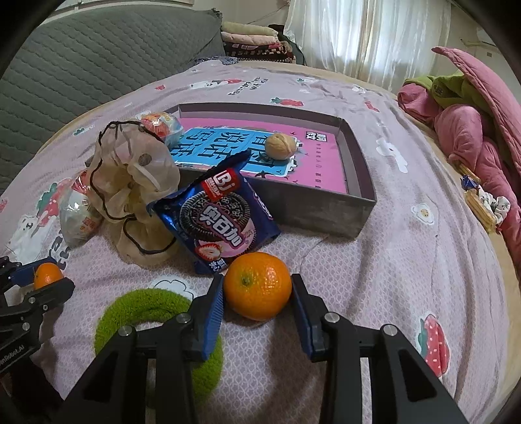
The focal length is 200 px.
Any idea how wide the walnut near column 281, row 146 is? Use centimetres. Probably around 3.4 centimetres.
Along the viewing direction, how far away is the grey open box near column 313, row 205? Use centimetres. About 13.6 centimetres.
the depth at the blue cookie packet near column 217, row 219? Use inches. I'd estimate 4.5 inches.
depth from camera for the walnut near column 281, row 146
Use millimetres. About 189 millimetres.
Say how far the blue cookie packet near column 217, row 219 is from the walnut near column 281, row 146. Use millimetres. 117 millimetres or so.
